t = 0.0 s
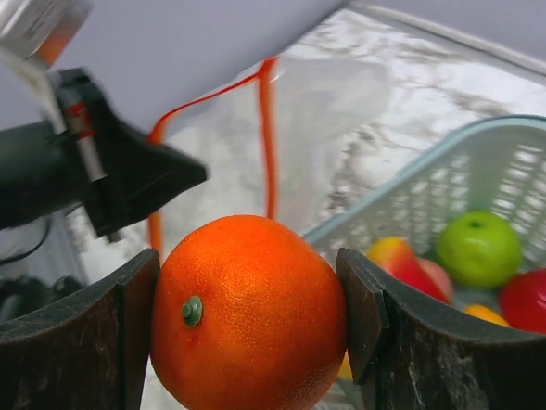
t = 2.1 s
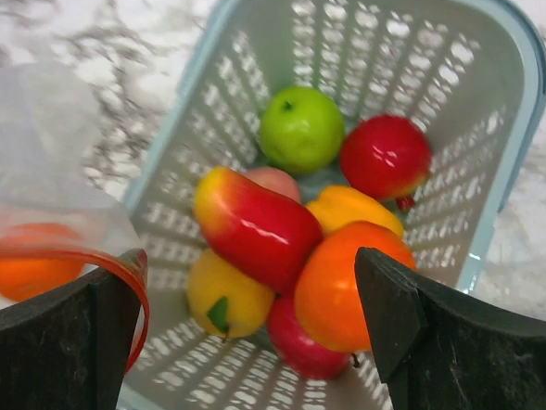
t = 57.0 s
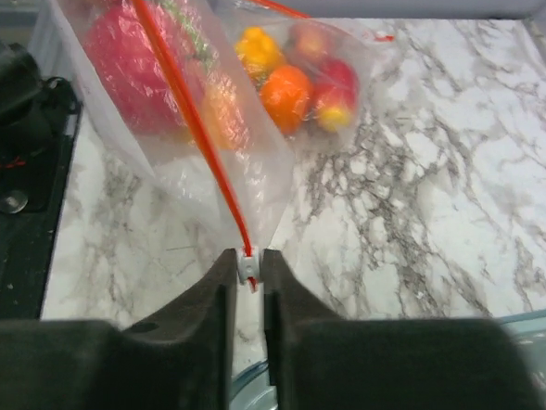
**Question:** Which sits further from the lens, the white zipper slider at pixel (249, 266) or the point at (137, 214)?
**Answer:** The point at (137, 214), by depth.

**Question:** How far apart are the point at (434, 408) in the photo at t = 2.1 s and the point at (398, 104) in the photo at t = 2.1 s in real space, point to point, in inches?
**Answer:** Best guess: 11.1 inches.

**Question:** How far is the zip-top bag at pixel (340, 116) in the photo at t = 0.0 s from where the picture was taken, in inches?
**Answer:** Looks like 23.6 inches.

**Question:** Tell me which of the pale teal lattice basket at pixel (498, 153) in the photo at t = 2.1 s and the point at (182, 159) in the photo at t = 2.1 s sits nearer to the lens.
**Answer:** The pale teal lattice basket at pixel (498, 153) in the photo at t = 2.1 s, I think.

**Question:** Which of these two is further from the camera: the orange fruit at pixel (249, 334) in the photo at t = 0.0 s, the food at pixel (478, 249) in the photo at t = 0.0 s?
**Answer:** I'd go with the food.

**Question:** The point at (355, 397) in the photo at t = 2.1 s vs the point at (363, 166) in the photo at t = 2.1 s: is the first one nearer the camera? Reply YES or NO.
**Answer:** YES

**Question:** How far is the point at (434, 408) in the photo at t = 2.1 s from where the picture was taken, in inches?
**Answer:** The depth is 3.3 inches.

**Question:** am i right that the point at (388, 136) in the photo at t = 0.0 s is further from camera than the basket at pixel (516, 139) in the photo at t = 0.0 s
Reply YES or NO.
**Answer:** YES

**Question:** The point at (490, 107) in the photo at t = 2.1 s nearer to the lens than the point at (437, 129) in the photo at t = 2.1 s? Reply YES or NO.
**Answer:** YES

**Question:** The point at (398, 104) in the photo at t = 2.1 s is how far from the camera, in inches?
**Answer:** Approximately 12.6 inches.

